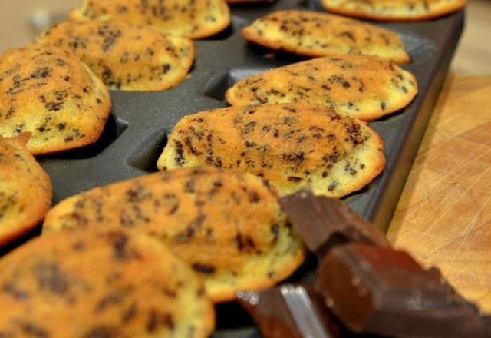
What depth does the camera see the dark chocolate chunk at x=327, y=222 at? 263 millimetres
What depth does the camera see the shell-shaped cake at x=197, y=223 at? 265 millimetres
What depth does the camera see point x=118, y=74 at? 367 millimetres
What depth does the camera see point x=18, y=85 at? 330 millimetres
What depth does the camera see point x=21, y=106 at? 324 millimetres
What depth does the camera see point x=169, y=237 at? 263 millimetres
